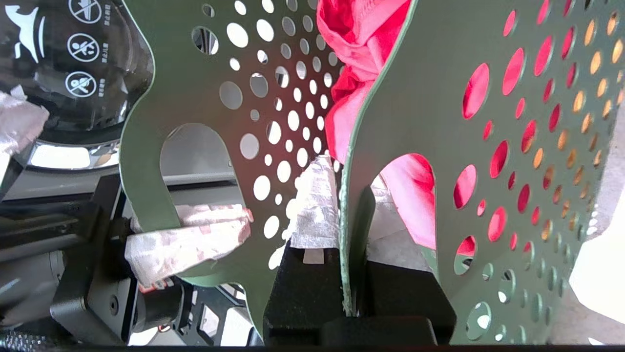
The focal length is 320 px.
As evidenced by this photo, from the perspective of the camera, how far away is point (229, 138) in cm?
20.2

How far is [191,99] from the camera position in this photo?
0.18 metres

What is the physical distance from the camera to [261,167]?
222 mm

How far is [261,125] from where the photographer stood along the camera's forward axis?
8.69 inches

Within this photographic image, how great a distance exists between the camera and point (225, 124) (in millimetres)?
199

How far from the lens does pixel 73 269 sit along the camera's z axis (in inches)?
6.89
